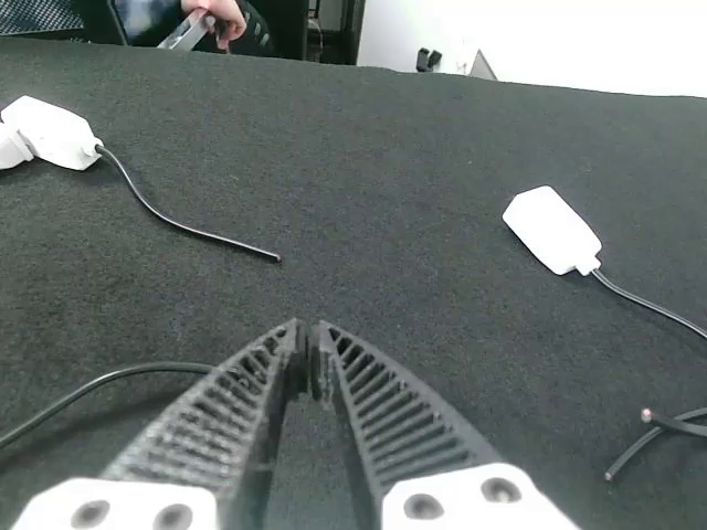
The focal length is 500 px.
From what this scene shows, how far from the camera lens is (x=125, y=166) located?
0.976ft

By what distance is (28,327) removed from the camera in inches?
8.70

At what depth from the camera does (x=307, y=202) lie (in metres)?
0.287

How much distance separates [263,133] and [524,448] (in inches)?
9.40

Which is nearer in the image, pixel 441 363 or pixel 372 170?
pixel 441 363

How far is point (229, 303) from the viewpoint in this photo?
237mm

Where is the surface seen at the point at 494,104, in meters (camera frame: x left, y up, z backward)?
(-0.108, 0.113, -0.370)

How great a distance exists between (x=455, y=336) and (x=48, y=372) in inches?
6.93

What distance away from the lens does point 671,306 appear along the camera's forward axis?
0.254m

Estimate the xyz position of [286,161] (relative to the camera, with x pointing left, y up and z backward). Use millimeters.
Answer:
(37, 60, -311)

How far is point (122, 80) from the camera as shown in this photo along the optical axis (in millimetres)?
359

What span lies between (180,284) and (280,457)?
0.098 meters

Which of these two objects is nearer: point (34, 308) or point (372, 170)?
point (34, 308)

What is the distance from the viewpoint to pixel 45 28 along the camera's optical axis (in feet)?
1.400

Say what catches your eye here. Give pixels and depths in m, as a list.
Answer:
- white socket (552,231): 0.272 m

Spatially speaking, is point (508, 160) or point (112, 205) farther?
point (508, 160)

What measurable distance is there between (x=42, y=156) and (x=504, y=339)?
0.274 m

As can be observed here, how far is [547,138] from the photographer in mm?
346
